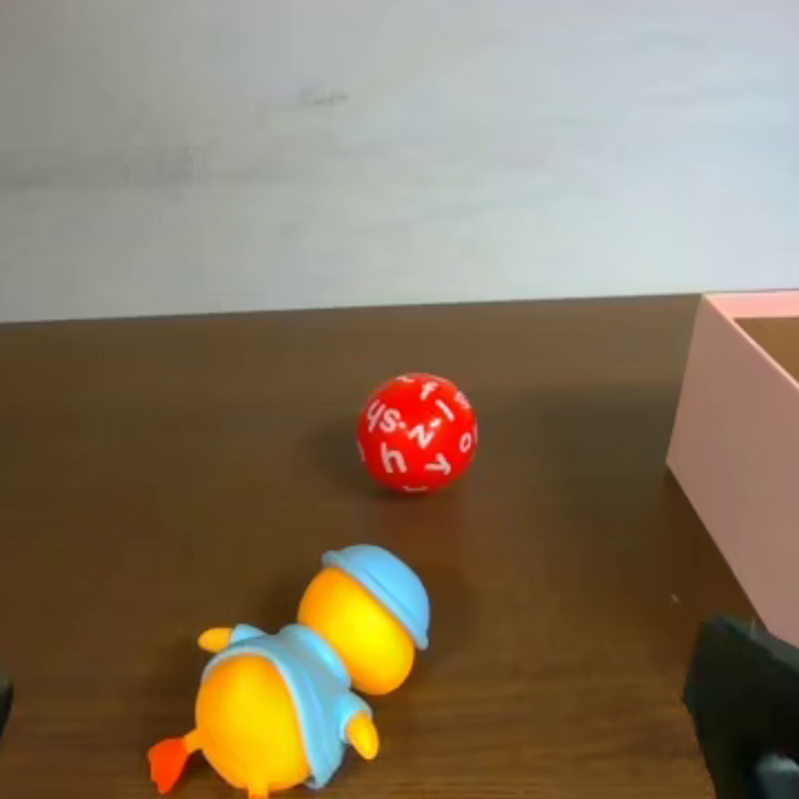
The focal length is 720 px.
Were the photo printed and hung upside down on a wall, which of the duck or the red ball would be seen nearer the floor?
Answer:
the red ball
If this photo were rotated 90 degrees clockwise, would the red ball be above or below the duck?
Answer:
below
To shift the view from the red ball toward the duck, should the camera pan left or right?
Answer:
left
